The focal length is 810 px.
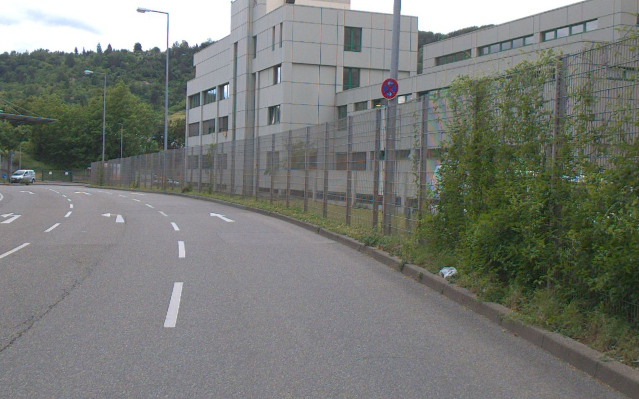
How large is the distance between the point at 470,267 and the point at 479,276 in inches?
17.0

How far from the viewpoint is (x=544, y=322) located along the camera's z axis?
769 cm

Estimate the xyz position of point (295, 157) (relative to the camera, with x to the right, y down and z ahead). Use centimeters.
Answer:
(-78, -128, 2591)

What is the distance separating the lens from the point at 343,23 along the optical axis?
242 feet

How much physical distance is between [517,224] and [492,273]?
80 cm

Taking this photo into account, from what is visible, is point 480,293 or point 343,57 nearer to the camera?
point 480,293

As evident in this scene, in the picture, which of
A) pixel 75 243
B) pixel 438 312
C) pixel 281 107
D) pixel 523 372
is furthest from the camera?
pixel 281 107

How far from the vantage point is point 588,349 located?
667 centimetres

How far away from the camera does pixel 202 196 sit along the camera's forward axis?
41.1 meters

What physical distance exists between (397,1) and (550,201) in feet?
28.0

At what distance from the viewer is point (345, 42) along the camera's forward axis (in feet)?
254

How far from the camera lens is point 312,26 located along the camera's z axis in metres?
72.6

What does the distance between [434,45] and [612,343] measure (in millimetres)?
62492

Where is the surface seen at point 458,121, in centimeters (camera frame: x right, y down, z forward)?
(204, -110, 1199)

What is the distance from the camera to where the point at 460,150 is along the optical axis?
1176 centimetres

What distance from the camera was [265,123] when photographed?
76857mm

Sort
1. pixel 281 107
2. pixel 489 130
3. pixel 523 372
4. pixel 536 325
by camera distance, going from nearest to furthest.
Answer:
pixel 523 372
pixel 536 325
pixel 489 130
pixel 281 107

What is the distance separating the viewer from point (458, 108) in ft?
39.6

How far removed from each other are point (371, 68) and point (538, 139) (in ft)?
219

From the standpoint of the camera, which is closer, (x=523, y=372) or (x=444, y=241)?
(x=523, y=372)

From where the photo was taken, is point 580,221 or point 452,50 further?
point 452,50

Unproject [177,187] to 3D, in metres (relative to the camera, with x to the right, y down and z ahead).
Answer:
(-8.76, -0.71, 49.47)

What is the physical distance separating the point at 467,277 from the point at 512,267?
2.21 ft
